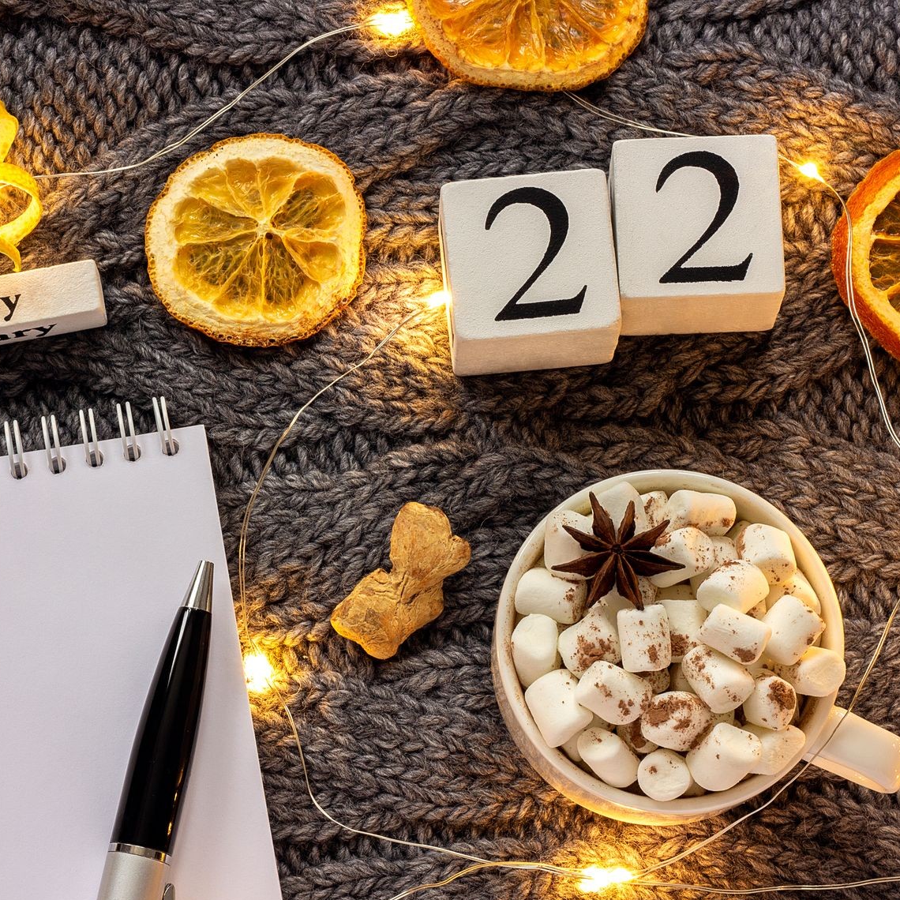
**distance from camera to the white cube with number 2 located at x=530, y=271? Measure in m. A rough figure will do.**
roughly 0.39 m

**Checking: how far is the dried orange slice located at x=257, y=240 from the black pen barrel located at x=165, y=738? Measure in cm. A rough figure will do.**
roughly 14 cm

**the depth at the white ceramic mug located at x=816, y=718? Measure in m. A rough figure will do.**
roughly 0.36 m

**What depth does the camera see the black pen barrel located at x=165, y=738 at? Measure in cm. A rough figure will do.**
roughly 38 cm

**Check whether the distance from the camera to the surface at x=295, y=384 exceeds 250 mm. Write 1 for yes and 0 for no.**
1

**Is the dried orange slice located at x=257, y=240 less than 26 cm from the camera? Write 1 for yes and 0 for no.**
0

